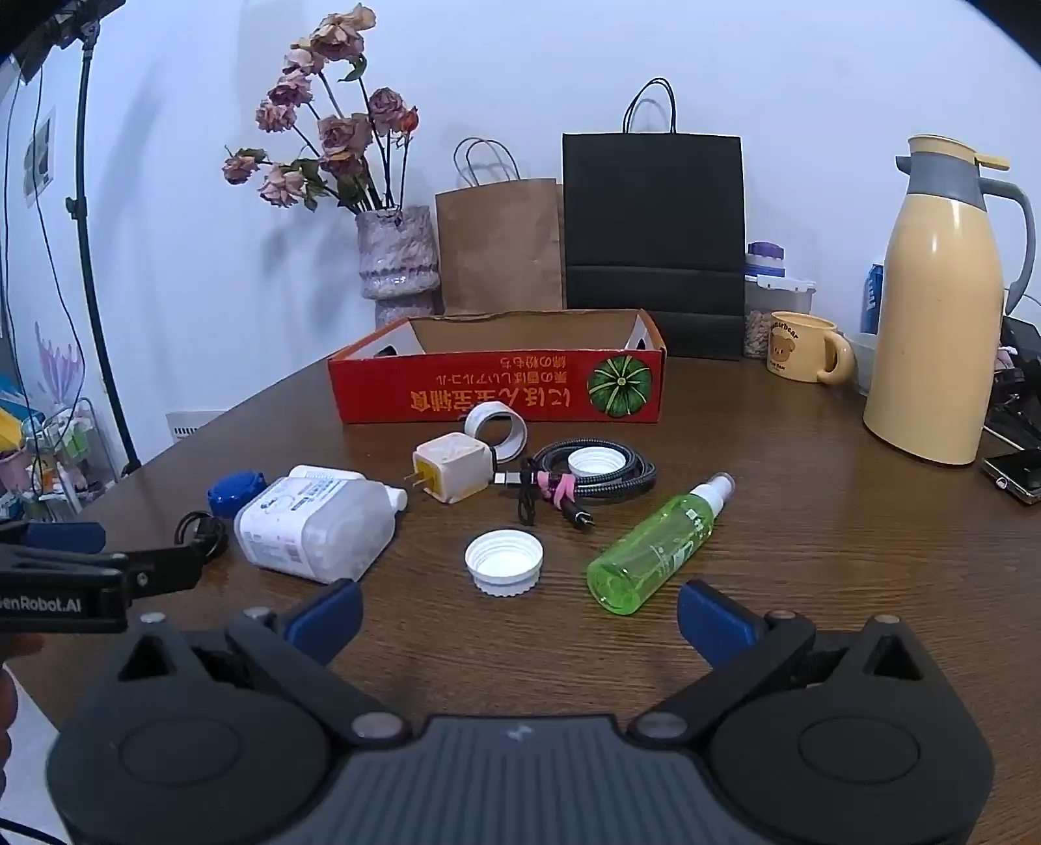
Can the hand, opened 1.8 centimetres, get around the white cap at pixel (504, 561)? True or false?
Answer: False
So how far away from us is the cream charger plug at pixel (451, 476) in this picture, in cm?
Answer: 32.0 centimetres
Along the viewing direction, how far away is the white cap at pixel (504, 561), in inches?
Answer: 9.6 inches
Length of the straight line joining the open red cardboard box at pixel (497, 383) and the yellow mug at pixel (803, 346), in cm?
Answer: 38.5 centimetres
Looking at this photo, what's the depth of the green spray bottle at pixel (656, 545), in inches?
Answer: 9.3 inches
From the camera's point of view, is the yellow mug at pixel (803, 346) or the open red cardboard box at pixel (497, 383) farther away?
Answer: The yellow mug
